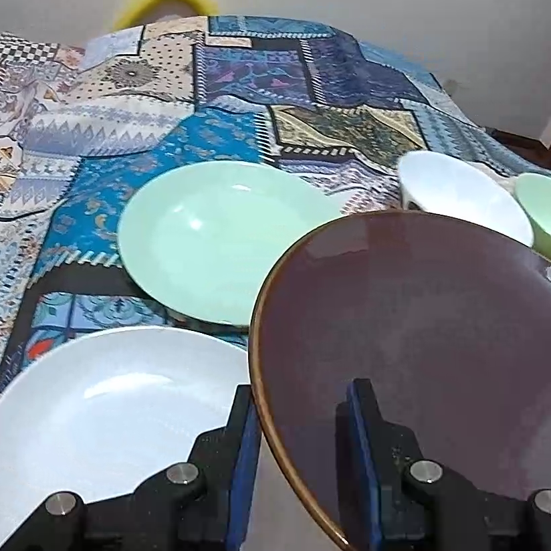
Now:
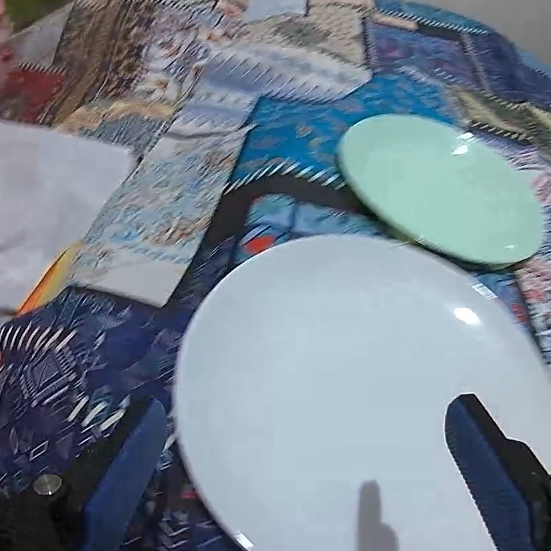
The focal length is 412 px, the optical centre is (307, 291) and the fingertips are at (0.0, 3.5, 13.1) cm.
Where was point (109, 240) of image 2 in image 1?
out of view
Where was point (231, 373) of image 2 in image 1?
[11, 488]
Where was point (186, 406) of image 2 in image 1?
out of view
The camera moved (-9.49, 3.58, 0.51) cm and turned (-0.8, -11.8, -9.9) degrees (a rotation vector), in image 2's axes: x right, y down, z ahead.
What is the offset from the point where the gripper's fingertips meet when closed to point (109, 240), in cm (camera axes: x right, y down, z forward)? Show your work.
Match in image 1: out of view, so can't triangulate
Depth ≈ 25.5 cm
Right of the camera ≈ -13.4 cm
Down from the camera ≈ -3.4 cm
Offset = (right, down, depth) - fingertips = (-13.4, -3.4, 25.5) - (0.0, 3.5, 13.1) = (-13.4, -6.9, 12.4) cm
If I closed now, would that point be between the fingertips? no
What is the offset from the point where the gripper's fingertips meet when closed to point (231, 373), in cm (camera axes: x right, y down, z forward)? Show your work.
Match in image 1: (11, 488)
Lens distortion: too large to triangulate
Depth ≈ 17.2 cm
Right of the camera = (x - centre x) · depth / focal length = (231 - 307) · 17.2 / 412 = -3.2 cm
Down from the camera = (y - centre y) · depth / focal length = (373 - 291) · 17.2 / 412 = 3.4 cm
Offset = (right, down, depth) - fingertips = (-3.2, 3.4, 17.2) - (0.0, 3.5, 13.1) = (-3.2, -0.1, 4.1) cm
If I closed now, would that point be between the fingertips? no
